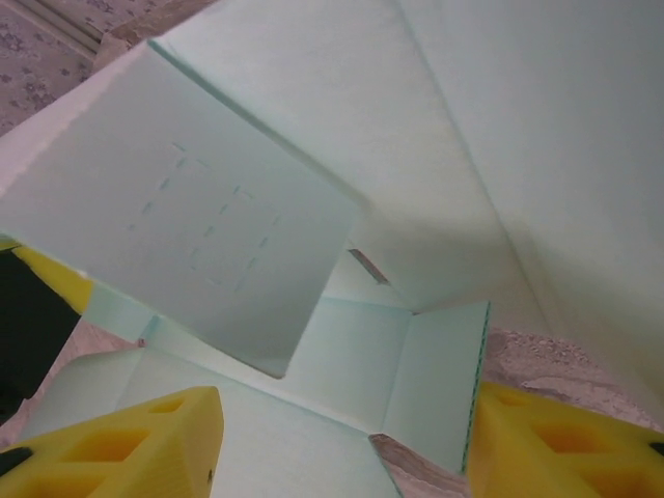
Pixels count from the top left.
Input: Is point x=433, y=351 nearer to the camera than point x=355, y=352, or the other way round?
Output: point x=433, y=351
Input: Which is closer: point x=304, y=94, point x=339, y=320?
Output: point x=304, y=94
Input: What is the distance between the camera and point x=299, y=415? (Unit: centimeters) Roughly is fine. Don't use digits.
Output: thirteen centimetres
